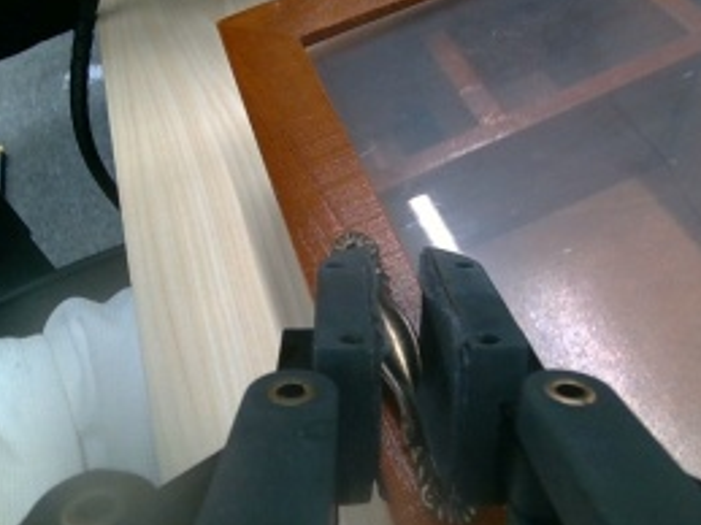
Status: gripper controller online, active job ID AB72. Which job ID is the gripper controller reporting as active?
The active job ID is AB72.
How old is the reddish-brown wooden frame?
I can't tell its age from a photo.
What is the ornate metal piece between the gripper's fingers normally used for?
It looks like a handle, which is normally used for pulling open a door or drawer.
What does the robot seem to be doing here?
Gripping a metal handle, perhaps to open a glass-paned door.
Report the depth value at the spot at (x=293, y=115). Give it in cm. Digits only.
18.6
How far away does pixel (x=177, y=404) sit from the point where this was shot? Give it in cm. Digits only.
20.8
